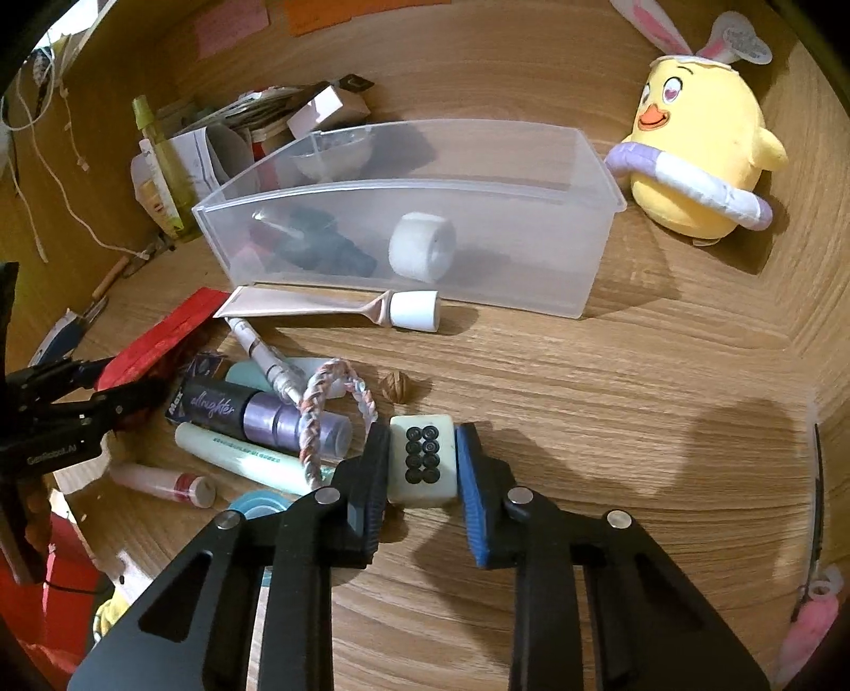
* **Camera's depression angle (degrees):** 49 degrees
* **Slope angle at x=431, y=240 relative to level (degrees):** 86 degrees
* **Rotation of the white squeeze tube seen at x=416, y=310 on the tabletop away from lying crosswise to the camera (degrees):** 9 degrees
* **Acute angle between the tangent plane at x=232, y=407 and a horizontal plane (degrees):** 9 degrees
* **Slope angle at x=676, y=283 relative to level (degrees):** 0 degrees
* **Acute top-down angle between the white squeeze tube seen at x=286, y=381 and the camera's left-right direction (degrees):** 44 degrees
